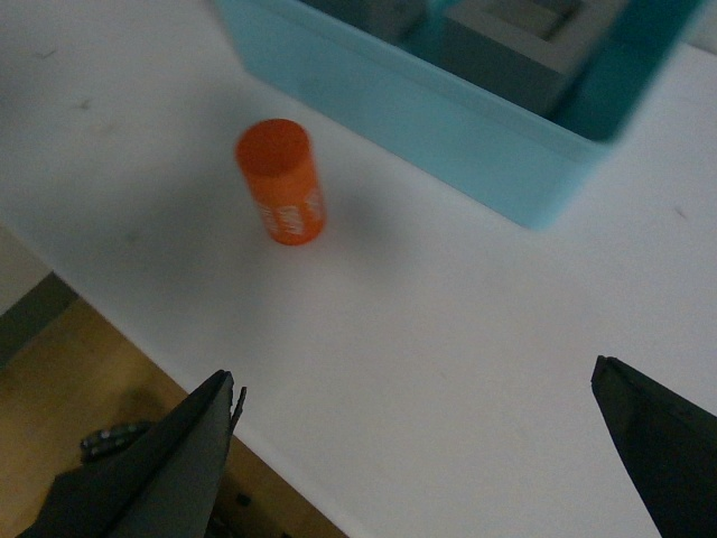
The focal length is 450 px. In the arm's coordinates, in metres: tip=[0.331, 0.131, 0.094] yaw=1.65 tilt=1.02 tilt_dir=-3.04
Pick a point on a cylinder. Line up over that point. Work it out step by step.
Cylinder: pixel (282, 183)
Going straight down, the gripper lands at: (378, 460)
Gap right in the picture ≈ -0.055 m
Gap up in the picture ≈ 0.140 m
Picture right, in the arm's axes = (cos(yaw), sin(yaw)) = (cos(1.65), sin(1.65)) = (-0.079, 0.997)
Picture up, in the arm's axes = (-sin(yaw), cos(yaw)) = (-0.997, -0.079)
Move = gap right * picture right + gap up * picture up = -0.055 * (-0.079, 0.997) + 0.140 * (-0.997, -0.079) = (-0.135, -0.066) m
Goal = tip + move = (0.331, 0.131) + (-0.135, -0.066) = (0.196, 0.065) m
Length of the move = sqrt((-0.135)^2 + (-0.066)^2) = 0.150 m
Already lined up (within 0.02 m)? 0.150 >= 0.02, so no
